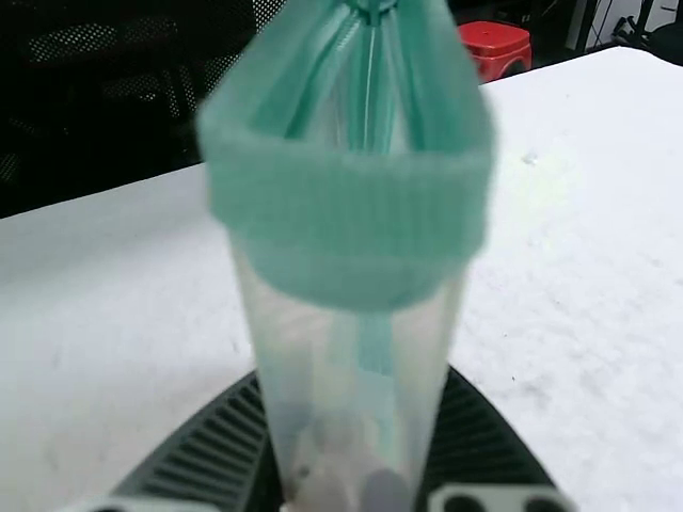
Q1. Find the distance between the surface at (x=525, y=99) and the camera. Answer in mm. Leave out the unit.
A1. 520

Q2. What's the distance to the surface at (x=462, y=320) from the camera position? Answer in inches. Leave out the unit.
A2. 11.8

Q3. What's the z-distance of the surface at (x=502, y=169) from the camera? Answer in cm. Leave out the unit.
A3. 42.4

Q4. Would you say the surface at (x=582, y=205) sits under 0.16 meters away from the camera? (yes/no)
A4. no

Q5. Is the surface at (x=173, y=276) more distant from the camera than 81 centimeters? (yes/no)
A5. no

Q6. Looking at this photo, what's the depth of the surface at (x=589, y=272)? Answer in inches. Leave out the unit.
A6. 12.8

